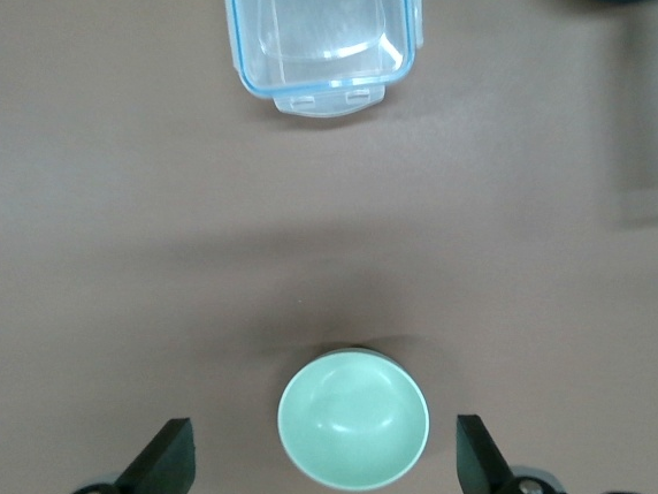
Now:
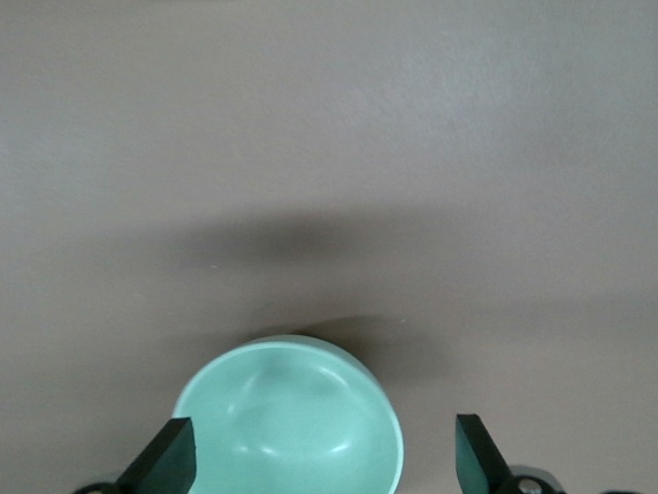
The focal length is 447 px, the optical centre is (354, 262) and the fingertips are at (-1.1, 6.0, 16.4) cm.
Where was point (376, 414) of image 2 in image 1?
[410, 400]
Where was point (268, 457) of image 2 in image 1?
[335, 431]
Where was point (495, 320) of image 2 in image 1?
[489, 339]
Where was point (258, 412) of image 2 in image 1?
[327, 401]
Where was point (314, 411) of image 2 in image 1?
[366, 399]
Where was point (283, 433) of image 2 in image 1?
[345, 414]
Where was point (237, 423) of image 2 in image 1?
[313, 408]
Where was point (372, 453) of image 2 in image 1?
[407, 426]
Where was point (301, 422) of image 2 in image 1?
[357, 406]
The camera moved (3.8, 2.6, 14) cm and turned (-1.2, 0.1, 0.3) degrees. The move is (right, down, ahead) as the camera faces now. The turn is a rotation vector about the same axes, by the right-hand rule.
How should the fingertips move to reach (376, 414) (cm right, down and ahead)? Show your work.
Match in image 1: (410, 400)
Lens distortion: small
Without the rotation = (410, 400) rotated by (1.2, -0.1, -0.3) degrees = (410, 389)
Parallax in x = 410 - 376 = 34 px
Pixels from centre = 410 - 354 = 56 px
Depth = (focal length * move right - pixels from centre * move ahead) / parallax = (447 * 3.8 - 56 * 14) / 34 = (1698.6 - 784) / 34 = 914.6 / 34 = 26.9 cm
Right of the camera = (x - centre x) * depth / focal length = (376 - 354) * 26.9 / 447 = 1.3 cm
Down from the camera = (y - centre y) * depth / focal length = (414 - 262) * 26.9 / 447 = 9.1 cm
Offset = (right, down, depth) - fingertips = (1.3, 9.1, 26.9) - (-1.1, 6.0, 16.4) = (2.4, 3.1, 10.5) cm
Between the fingers? no
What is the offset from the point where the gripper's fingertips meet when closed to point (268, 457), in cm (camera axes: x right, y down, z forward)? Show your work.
Match in image 1: (335, 431)
Lens distortion: small
Without the rotation = (335, 431) rotated by (1.2, -0.1, -0.3) degrees = (335, 420)
Parallax in x = 335 - 268 = 67 px
Pixels from centre = 335 - 354 = -19 px
Depth = (focal length * move right - pixels from centre * move ahead) / parallax = (447 * 3.8 - (-19) * 14) / 67 = (1698.6 - (-266)) / 67 = 1964.6 / 67 = 29.3 cm
Right of the camera ≈ -5.7 cm
Down from the camera ≈ 13.0 cm
Offset = (right, down, depth) - fingertips = (-5.7, 13.0, 29.3) - (-1.1, 6.0, 16.4) = (-4.6, 7.0, 12.9) cm
Between the fingers? no
